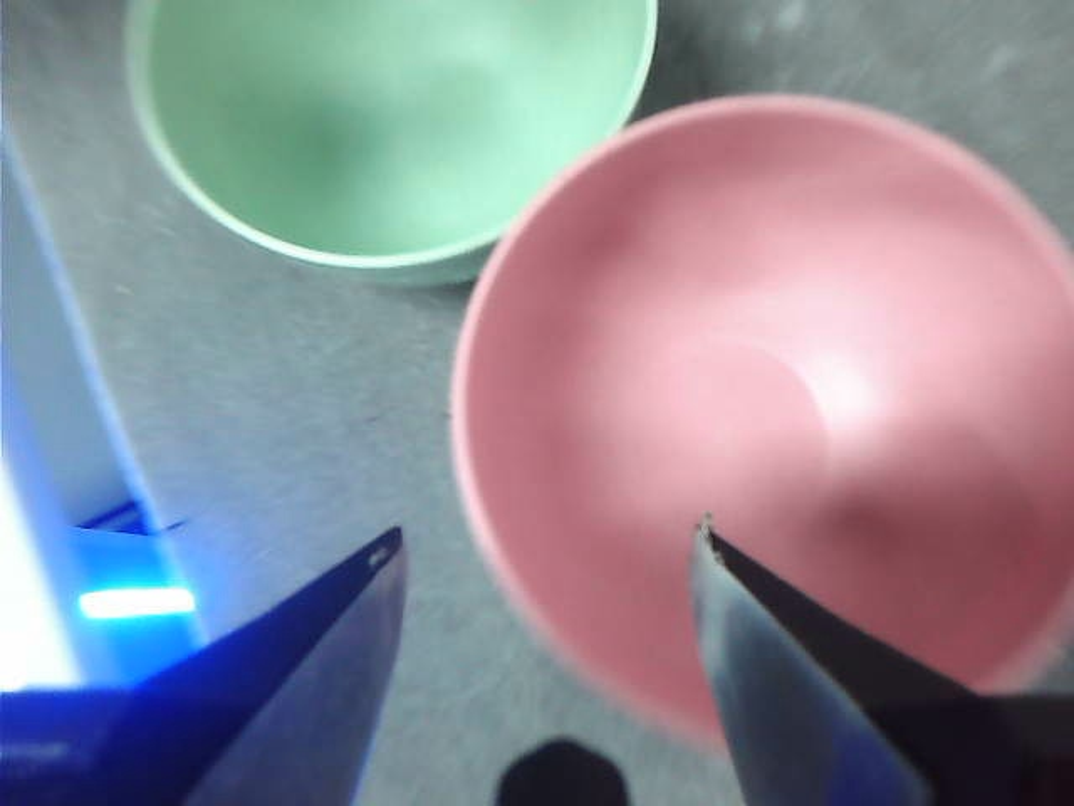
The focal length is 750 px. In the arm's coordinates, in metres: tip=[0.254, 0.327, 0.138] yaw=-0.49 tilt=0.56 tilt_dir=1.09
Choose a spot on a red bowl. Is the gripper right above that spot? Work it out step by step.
Red bowl: at (762, 405)
Going straight down, the gripper lands at: (549, 546)
Offset right in the image ~ 0.068 m
Offset up in the image ~ 0.045 m
Image right, in the arm's axes = (cos(yaw), sin(yaw)) = (cos(-0.49), sin(-0.49)) = (0.882, -0.471)
Image up, in the arm's axes = (-sin(yaw), cos(yaw)) = (0.471, 0.882)
Move = offset right * image right + offset up * image up = 0.068 * (0.882, -0.471) + 0.045 * (0.471, 0.882) = (0.081, 0.008) m
Goal = tip + move = (0.254, 0.327) + (0.081, 0.008) = (0.335, 0.335) m
Distance to move = sqrt(0.081**2 + 0.008**2) = 0.081 m
Lined up (within 0.02 m)? 0.081 >= 0.02, so no
